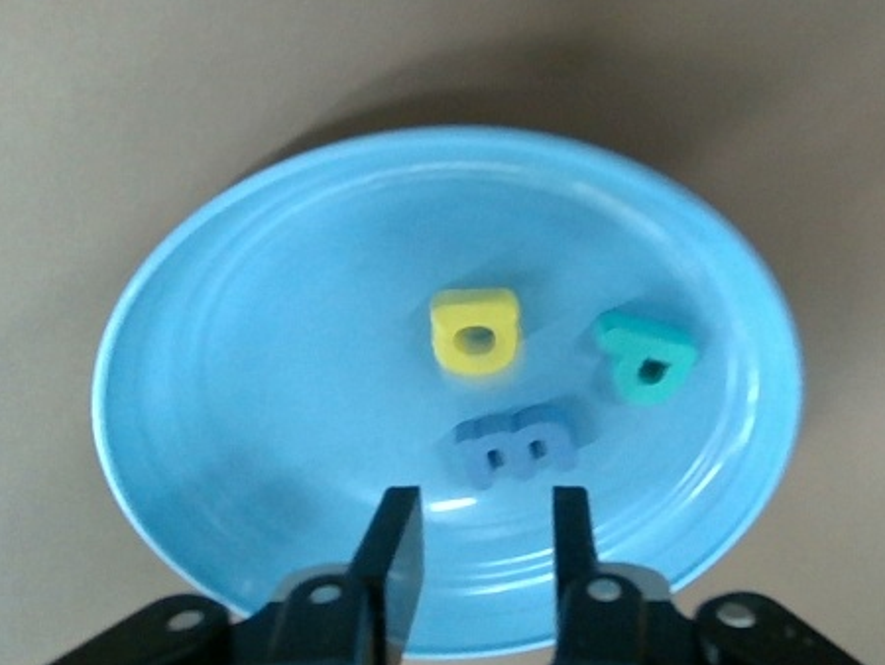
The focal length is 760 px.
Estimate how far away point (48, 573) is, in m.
0.259
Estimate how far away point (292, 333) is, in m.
0.214
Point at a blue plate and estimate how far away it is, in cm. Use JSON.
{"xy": [272, 382], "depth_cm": 22.1}
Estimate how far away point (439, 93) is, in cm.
18.9
